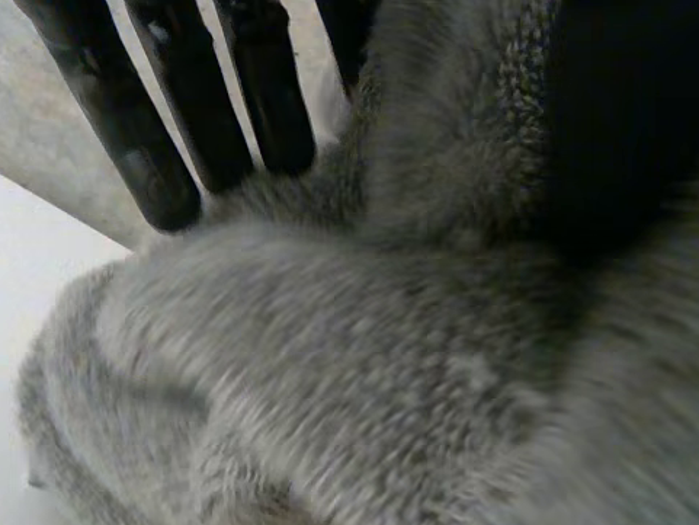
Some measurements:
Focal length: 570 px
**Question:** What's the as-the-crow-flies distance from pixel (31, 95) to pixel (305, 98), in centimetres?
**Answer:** 22 cm

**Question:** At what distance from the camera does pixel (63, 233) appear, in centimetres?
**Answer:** 42 cm

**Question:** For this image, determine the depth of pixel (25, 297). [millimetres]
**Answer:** 350 mm

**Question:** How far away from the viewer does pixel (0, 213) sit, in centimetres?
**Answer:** 40 cm

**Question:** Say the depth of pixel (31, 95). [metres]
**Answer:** 0.44 m

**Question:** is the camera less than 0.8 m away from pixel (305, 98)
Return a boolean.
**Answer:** True

